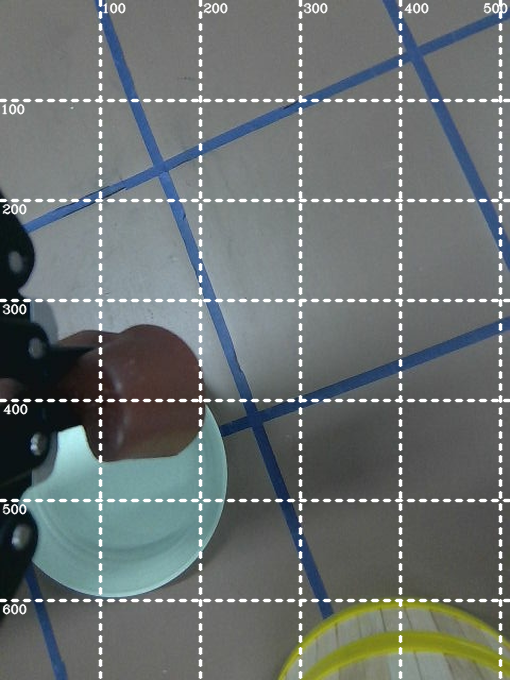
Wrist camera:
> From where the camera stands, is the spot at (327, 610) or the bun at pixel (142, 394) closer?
the bun at pixel (142, 394)
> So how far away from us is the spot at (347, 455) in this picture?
40.0 cm
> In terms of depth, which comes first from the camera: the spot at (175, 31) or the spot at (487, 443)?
the spot at (487, 443)
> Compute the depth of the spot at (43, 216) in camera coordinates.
46.2 cm
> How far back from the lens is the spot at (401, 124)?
41.5 cm
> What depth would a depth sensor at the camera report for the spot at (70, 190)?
45.9 cm
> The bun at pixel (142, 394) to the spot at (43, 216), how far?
38.8 cm
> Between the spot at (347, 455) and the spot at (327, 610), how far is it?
12.4 cm
